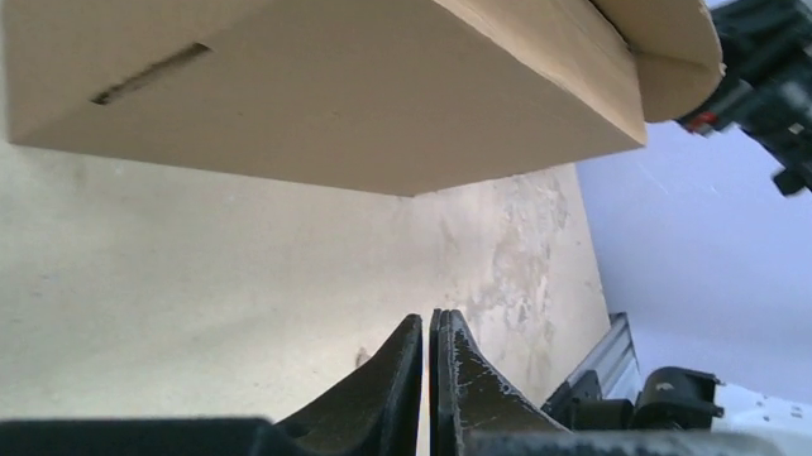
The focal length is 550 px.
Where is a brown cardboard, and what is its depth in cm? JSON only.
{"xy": [390, 56], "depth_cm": 16.7}
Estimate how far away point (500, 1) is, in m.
0.171
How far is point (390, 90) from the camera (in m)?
0.194
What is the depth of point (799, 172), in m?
0.406
